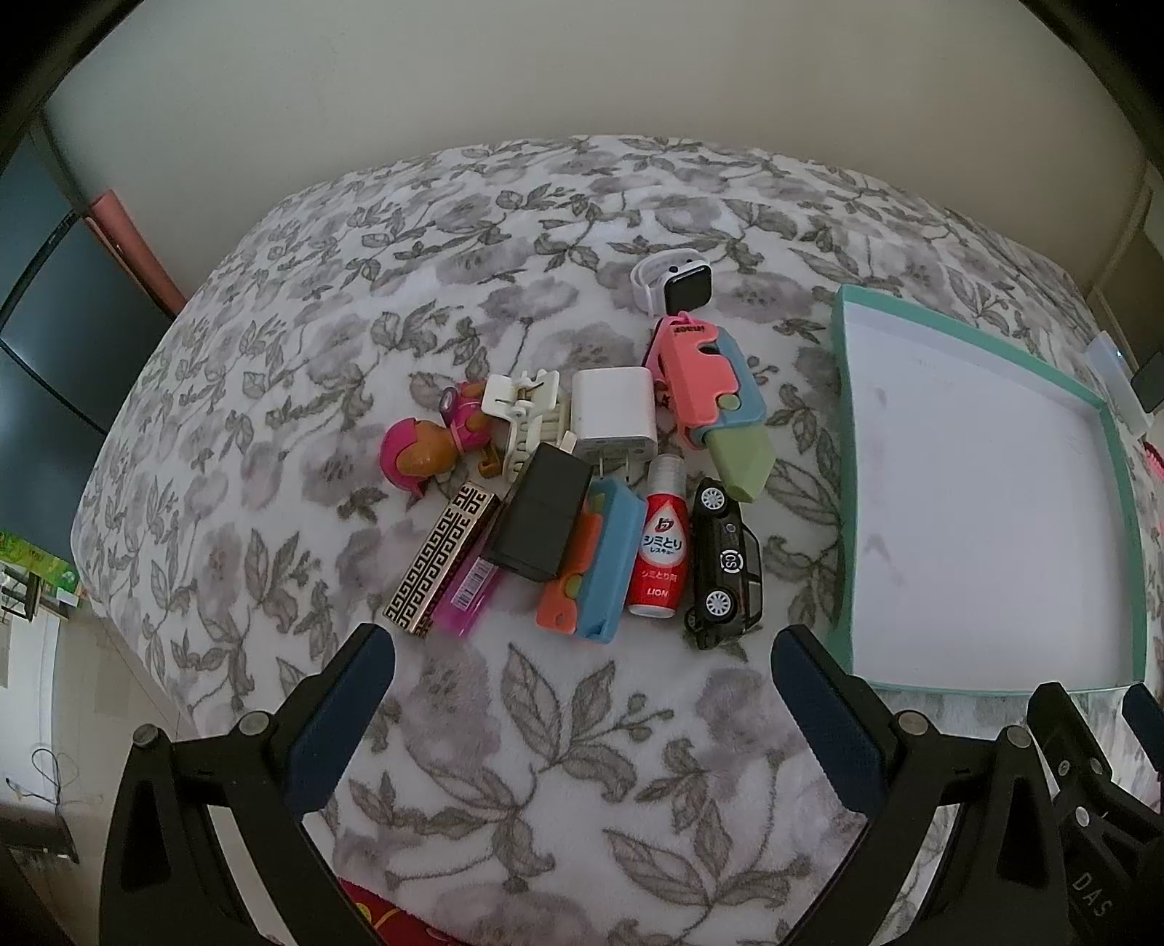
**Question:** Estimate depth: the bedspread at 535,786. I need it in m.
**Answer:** Its depth is about 0.166 meters.

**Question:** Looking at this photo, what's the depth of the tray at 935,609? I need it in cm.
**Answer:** Estimated at 16.6 centimeters.

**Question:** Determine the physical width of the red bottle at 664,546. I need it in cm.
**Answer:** Probably around 2.1 centimeters.

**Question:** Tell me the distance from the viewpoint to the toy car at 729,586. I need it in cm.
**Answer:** I'd estimate 16.3 centimeters.

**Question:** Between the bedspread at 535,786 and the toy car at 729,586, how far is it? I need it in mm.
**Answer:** About 120 millimeters.

